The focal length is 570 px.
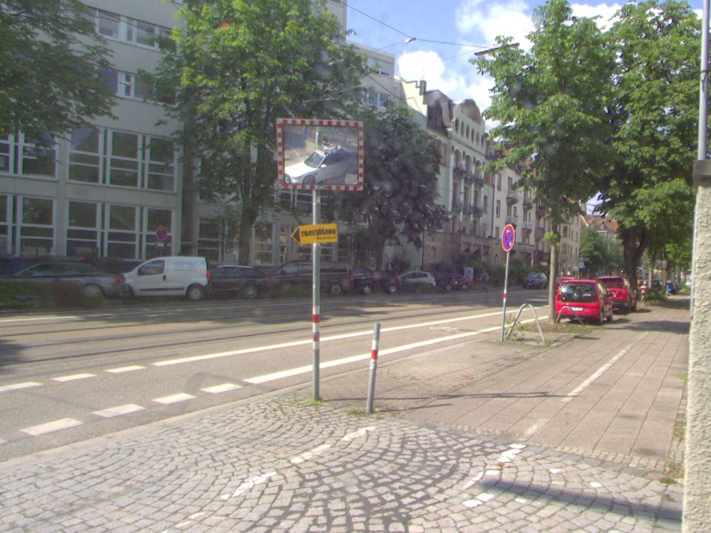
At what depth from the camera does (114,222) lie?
119ft

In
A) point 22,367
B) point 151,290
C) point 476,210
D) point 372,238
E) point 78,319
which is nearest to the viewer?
point 22,367

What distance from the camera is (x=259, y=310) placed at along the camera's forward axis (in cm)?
1921

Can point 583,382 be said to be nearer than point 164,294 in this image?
Yes

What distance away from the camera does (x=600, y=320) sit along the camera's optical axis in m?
17.9

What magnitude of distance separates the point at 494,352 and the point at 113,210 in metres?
28.5

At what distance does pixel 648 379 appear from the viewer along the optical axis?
313 inches

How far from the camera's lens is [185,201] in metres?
39.8

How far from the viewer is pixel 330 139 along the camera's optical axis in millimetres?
6271

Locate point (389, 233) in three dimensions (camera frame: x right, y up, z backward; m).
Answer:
(2.70, 2.46, -44.26)

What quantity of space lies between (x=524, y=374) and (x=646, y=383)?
1745 mm

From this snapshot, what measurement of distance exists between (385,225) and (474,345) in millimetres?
27894

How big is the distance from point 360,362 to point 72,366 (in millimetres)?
4208

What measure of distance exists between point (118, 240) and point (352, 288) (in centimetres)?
1244

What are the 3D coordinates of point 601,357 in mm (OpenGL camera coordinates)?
(4641, -1648, -10315)

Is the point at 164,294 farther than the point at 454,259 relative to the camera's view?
No

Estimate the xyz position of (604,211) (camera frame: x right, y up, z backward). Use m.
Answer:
(13.74, 2.96, -30.18)

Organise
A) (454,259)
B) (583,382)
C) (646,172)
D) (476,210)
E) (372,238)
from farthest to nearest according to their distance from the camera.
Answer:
(476,210) → (454,259) → (372,238) → (646,172) → (583,382)

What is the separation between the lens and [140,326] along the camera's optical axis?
13670 millimetres

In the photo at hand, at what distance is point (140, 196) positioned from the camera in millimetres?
32739

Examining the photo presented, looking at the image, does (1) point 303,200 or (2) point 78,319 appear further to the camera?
(1) point 303,200

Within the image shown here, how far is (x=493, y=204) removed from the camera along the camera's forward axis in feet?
243

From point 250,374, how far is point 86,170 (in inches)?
1226
